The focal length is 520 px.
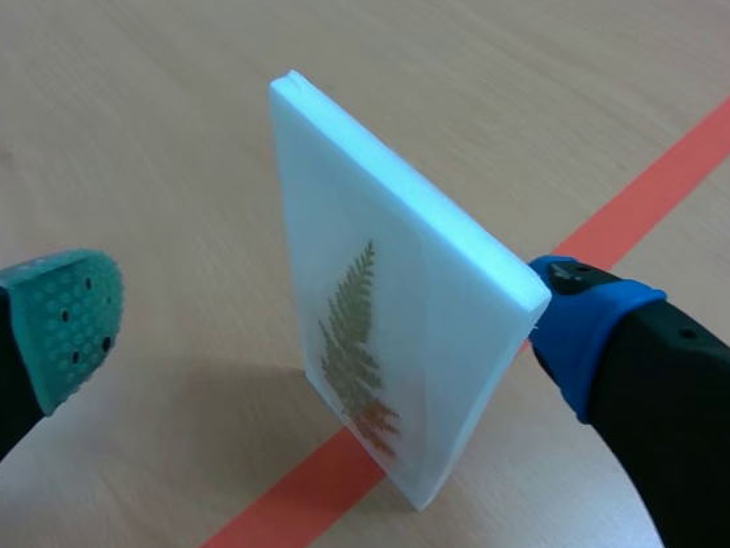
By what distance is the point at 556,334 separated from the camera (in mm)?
101

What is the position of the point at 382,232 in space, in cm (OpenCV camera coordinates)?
(0.3, -0.6, 8.1)

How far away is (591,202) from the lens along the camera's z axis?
0.213 m

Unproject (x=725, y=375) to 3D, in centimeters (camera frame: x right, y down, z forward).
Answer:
(4.6, 1.3, 6.5)

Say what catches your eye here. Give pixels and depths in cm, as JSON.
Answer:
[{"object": "thick white card", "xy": [400, 251], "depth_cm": 7.9}]

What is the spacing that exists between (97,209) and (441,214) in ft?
0.663

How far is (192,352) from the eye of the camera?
18.4 centimetres

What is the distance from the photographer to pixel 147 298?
0.198 meters

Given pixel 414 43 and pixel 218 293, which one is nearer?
pixel 218 293

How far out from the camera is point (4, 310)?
0.285 ft

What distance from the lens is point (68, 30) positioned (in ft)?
1.024

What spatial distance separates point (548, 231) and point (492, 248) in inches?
5.86

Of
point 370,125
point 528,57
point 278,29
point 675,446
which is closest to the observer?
point 675,446

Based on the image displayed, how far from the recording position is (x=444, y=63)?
0.271m

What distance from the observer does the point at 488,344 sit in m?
0.074

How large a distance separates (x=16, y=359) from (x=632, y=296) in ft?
0.351

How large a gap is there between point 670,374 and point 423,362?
0.129 feet

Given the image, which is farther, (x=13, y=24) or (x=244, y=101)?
(x=13, y=24)
